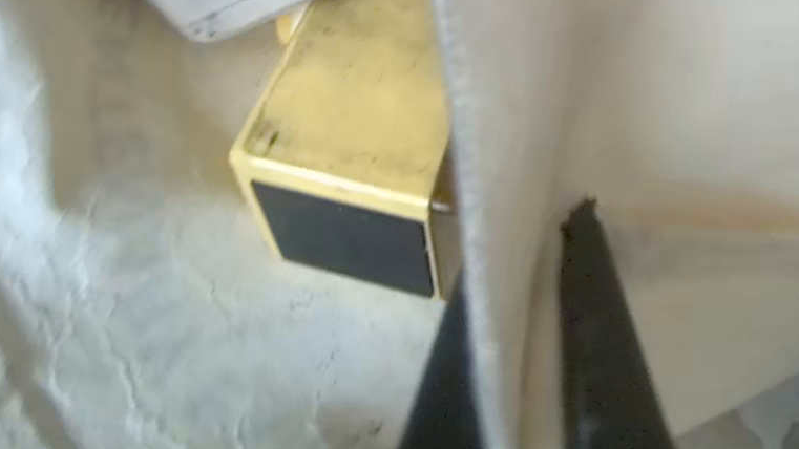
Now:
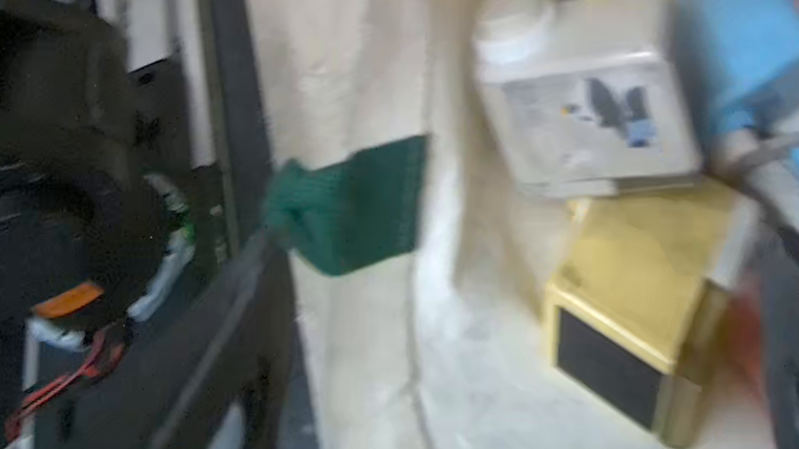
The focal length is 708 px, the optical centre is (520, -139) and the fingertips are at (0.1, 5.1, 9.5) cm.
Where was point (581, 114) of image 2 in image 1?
out of view
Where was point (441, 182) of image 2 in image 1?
out of view
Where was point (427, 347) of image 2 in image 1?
[43, 312]
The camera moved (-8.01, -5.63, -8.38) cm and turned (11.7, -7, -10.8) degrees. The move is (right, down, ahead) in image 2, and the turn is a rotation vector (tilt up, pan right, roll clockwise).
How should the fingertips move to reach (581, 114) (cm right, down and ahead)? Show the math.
In image 1: out of view, so can't triangulate
Depth ≈ 26.2 cm
Right of the camera ≈ 2.3 cm
Down from the camera ≈ 8.7 cm
From the fingertips = (right, down, depth) − fingertips = (2.3, 8.7, 26.2) − (0.1, 5.1, 9.5) = (2.2, 3.6, 16.7) cm
Would the fingertips close on that exact spot? no
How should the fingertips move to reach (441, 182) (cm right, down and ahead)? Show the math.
In image 1: out of view, so can't triangulate
Depth ≈ 25.1 cm
Right of the camera ≈ -2.8 cm
Down from the camera ≈ 10.6 cm
From the fingertips = (right, down, depth) − fingertips = (-2.8, 10.6, 25.1) − (0.1, 5.1, 9.5) = (-2.9, 5.5, 15.6) cm
Would the fingertips close on that exact spot? no
